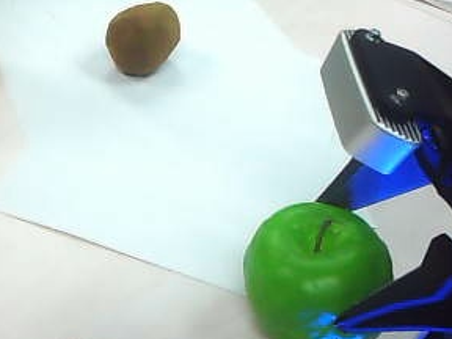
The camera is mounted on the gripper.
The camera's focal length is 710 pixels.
The kiwi is the target; the vertical direction the apple needs to travel in the image is up.
The apple sits, compared with the kiwi, to the right in the photo.
Pushing the apple to the kiwi moves it, in depth from the camera, farther
